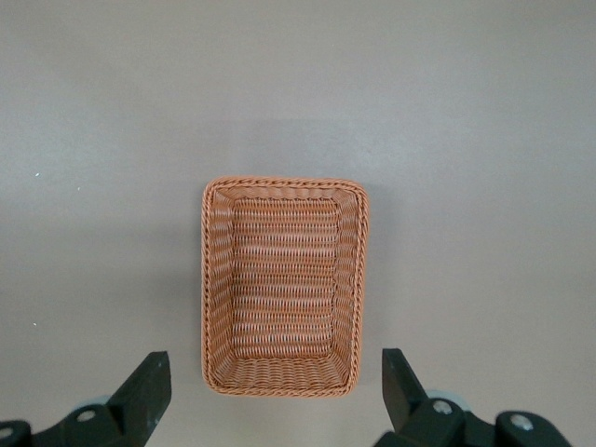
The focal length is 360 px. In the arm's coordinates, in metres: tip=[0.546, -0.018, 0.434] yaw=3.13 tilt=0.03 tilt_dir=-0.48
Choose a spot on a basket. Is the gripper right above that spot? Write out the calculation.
Basket: at (284, 239)
Going straight down, the gripper lands at: (297, 234)
Gap right in the picture ≈ -0.021 m
Gap up in the picture ≈ -0.008 m
Picture right, in the arm's axes = (cos(yaw), sin(yaw)) = (cos(3.13), sin(3.13)) = (-1.000, 0.012)
Picture up, in the arm's axes = (-sin(yaw), cos(yaw)) = (-0.012, -1.000)
Move = gap right × picture right + gap up × picture up = -0.021 × (-1.000, 0.012) + (-0.008) × (-0.012, -1.000) = (0.021, 0.008) m
Target = tip + move = (0.546, -0.018) + (0.021, 0.008) = (0.567, -0.010) m
Distance to move = √(0.021² + 0.008²) = 0.022 m
Lined up (within 0.02 m)? 0.022 ≥ 0.02, so no
